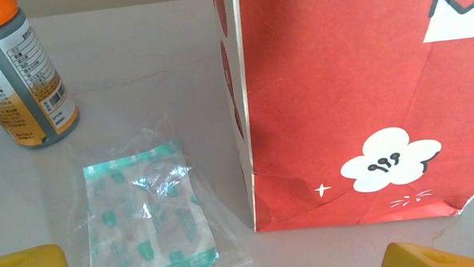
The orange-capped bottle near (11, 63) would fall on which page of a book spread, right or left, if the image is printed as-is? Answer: left
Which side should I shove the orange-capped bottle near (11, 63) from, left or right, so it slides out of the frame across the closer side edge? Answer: right
